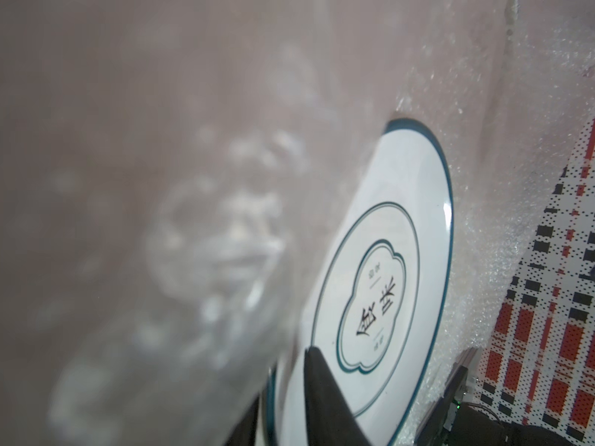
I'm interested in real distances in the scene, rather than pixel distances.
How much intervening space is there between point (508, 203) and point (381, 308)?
0.281m

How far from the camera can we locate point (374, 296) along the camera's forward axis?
0.152 metres

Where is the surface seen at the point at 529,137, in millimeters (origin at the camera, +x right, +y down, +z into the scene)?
(271, -94, 313)

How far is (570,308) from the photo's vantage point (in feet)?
1.743

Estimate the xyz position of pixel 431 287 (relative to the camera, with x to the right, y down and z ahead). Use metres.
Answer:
(0.112, 0.050, 0.221)

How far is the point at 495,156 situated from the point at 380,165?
0.211 m

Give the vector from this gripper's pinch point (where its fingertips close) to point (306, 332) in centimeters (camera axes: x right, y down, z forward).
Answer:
(1.0, -0.4, 1.6)

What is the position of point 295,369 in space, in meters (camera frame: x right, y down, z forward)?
(-0.001, 0.059, 0.109)

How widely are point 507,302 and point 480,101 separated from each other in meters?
0.557

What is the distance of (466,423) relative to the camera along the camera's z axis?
0.367m

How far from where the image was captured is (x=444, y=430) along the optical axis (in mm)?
372

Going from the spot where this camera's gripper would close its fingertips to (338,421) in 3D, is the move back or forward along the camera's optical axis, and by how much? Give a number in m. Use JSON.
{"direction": "back", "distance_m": 0.032}

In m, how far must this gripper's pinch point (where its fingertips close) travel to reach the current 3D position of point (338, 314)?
0.043

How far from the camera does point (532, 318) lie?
1.871ft

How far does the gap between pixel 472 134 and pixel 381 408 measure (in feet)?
0.721

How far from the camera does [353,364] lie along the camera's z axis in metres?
0.147

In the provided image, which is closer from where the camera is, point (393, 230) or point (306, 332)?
point (306, 332)

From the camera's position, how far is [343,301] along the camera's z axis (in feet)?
0.423

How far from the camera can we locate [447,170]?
19.6 centimetres

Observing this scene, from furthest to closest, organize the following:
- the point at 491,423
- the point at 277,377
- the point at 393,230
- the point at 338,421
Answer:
the point at 491,423
the point at 393,230
the point at 277,377
the point at 338,421

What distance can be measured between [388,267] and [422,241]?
1.84 inches

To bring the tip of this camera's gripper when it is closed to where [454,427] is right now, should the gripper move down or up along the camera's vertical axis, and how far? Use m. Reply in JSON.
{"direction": "down", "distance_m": 0.218}

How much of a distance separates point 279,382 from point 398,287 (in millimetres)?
106

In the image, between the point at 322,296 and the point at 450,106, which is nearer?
the point at 322,296

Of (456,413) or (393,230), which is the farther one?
(456,413)

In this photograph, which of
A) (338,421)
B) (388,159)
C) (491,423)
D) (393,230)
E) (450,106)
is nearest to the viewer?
(338,421)

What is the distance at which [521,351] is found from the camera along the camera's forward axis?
1.920 ft
